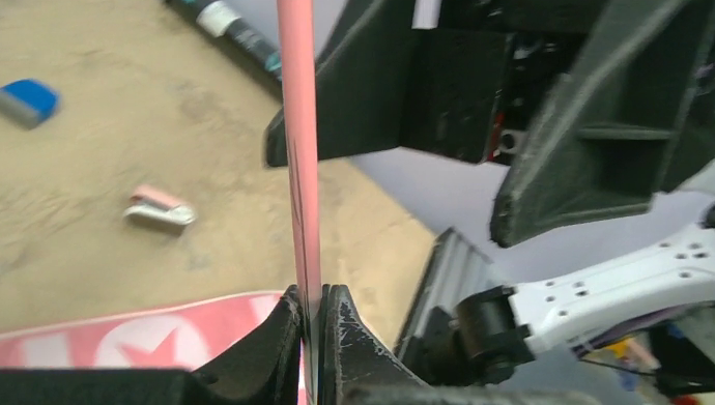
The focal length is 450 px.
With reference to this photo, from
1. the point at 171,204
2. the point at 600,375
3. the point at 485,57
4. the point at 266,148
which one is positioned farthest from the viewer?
the point at 600,375

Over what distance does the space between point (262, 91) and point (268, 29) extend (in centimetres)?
10.9

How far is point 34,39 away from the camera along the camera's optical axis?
20.80 inches

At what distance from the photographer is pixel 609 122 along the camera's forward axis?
12.8 centimetres

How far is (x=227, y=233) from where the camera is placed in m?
0.515

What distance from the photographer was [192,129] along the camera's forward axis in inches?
23.14

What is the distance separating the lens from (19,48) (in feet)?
1.664

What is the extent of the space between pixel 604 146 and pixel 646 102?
21 mm

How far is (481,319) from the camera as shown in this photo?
470mm

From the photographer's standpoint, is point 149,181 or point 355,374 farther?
point 149,181

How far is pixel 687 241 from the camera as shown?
424 millimetres

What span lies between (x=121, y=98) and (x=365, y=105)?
1.620ft

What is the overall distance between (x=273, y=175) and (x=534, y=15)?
0.501 metres

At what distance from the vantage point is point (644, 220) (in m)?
0.673

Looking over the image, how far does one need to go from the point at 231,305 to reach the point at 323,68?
1.110 ft

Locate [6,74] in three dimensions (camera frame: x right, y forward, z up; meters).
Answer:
(-0.382, 0.476, 0.140)

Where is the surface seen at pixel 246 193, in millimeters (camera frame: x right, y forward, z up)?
(-144, 573, 12)

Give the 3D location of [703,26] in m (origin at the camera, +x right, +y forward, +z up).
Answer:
(0.095, 0.125, 0.048)

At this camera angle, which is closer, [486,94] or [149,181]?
[486,94]

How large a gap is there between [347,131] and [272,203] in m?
0.439

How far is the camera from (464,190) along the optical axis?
758 mm

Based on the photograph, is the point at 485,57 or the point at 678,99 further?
the point at 485,57

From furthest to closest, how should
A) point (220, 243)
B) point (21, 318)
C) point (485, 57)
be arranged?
point (220, 243), point (21, 318), point (485, 57)
